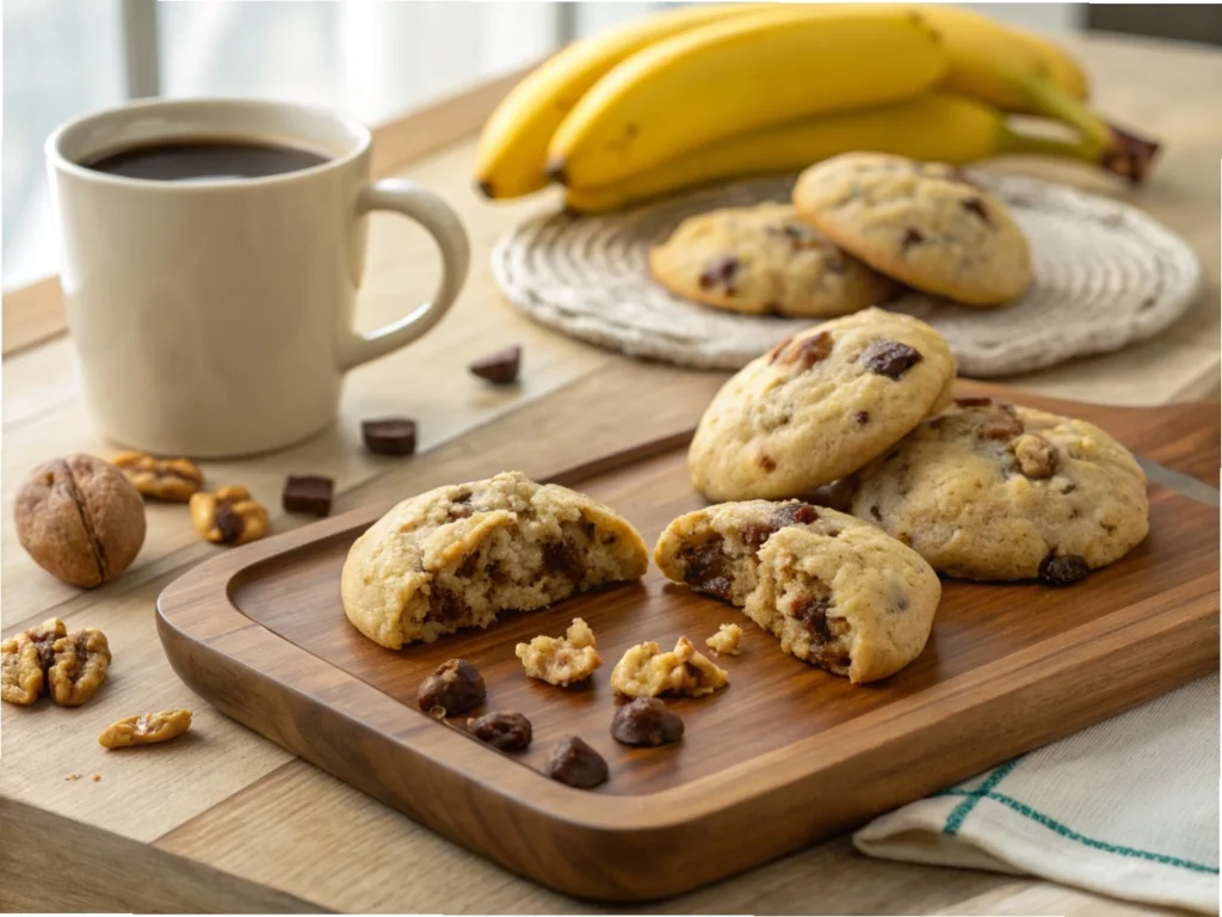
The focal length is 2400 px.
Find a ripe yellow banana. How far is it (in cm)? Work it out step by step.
Location: (828, 140)
Endpoints: (568, 191), (1085, 147)
Apparent size = √((1085 − 568)² + (191 − 147)²) = 519 px
Real size ≈ 18.4 cm
Distance = focal length × real size / apparent size = 2400 × 18.4 / 519 = 85.1 cm
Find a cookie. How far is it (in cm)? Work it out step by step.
Location: (481, 558)
Endpoints: (340, 588), (630, 525)
Apparent size = √((630 − 340)² + (588 − 525)²) = 297 px
Real size ≈ 6.8 cm
Distance = focal length × real size / apparent size = 2400 × 6.8 / 297 = 54.9 cm
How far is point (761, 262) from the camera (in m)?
0.71
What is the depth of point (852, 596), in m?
0.53
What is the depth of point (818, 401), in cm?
57.1
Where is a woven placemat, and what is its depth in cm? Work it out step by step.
Location: (1035, 330)
Endpoints: (498, 282), (1197, 282)
Apparent size = 1197 − 498 = 699 px
Real size ≈ 21.5 cm
Distance = focal length × real size / apparent size = 2400 × 21.5 / 699 = 73.8 cm
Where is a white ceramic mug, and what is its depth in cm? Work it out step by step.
Location: (226, 275)
Endpoints: (68, 312), (461, 223)
Apparent size = √((461 − 68)² + (312 − 223)²) = 403 px
Real size ≈ 10.5 cm
Distance = focal length × real size / apparent size = 2400 × 10.5 / 403 = 62.5 cm
